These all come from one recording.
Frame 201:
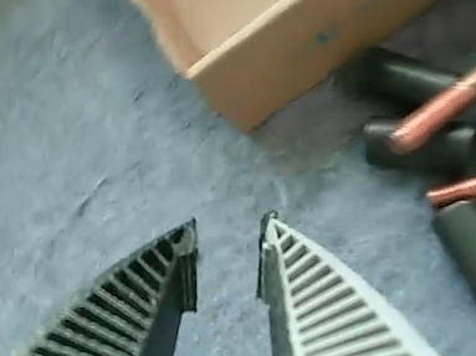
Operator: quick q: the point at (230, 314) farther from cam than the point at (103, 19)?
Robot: no
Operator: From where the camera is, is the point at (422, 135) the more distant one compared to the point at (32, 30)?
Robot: no
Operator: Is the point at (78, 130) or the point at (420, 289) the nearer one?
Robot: Out of the point at (78, 130) and the point at (420, 289), closest to the camera is the point at (420, 289).
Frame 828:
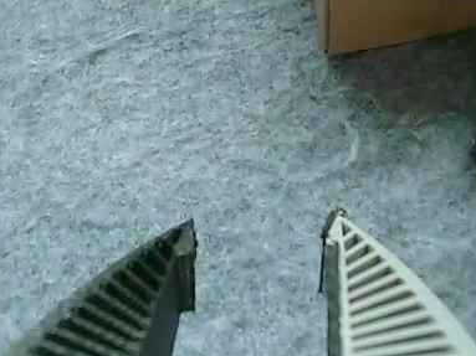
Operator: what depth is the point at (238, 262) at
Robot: Looking through the camera, the point at (238, 262) is about 173 mm away.
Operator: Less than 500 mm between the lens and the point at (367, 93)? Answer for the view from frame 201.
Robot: yes
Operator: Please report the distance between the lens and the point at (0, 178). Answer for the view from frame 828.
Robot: The depth of the point at (0, 178) is 196 mm.
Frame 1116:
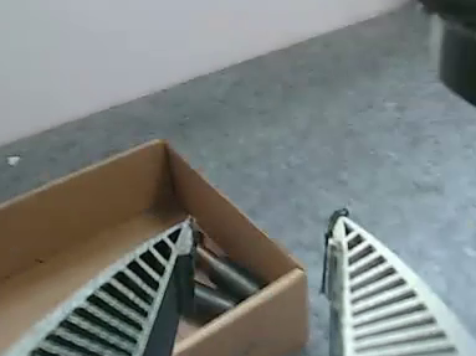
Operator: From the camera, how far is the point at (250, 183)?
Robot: The point at (250, 183) sits 406 mm from the camera.
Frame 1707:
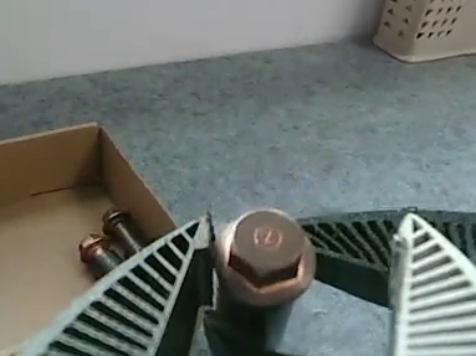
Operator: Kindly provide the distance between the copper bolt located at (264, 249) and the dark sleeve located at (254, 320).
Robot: The dark sleeve located at (254, 320) lies at a distance from the copper bolt located at (264, 249) of about 20 mm.
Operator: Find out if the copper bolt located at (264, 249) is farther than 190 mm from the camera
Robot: no
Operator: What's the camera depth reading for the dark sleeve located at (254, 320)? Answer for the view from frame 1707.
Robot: The dark sleeve located at (254, 320) has a depth from the camera of 123 mm.
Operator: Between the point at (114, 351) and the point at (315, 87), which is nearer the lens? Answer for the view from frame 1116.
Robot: Between the point at (315, 87) and the point at (114, 351), the one that comes first in depth is the point at (114, 351).
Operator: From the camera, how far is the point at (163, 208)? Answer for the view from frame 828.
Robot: The point at (163, 208) is at a depth of 182 mm.
